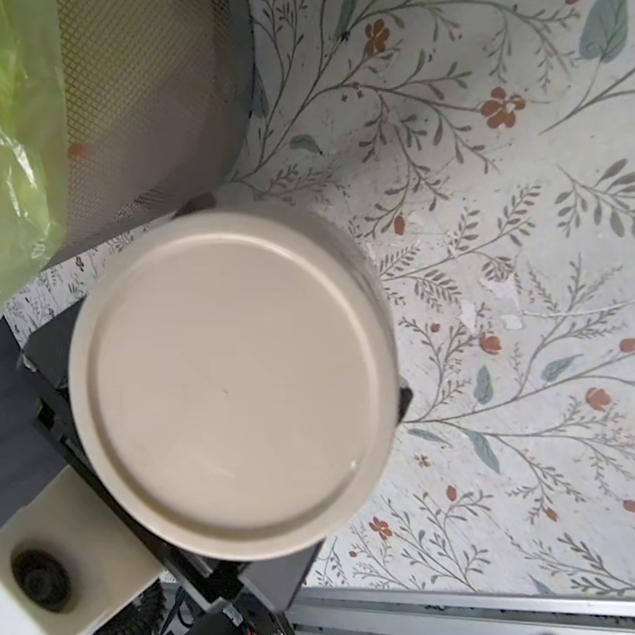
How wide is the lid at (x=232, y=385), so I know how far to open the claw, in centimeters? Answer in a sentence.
A grasp on the lid at (x=232, y=385) requires a jaw opening of about 7.9 centimeters.
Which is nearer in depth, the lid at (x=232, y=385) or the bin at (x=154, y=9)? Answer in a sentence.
Depth-wise, of the lid at (x=232, y=385) and the bin at (x=154, y=9), the nearer is the lid.
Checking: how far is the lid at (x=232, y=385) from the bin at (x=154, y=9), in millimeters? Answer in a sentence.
The straight-line distance between the lid at (x=232, y=385) and the bin at (x=154, y=9) is 253 millimeters.
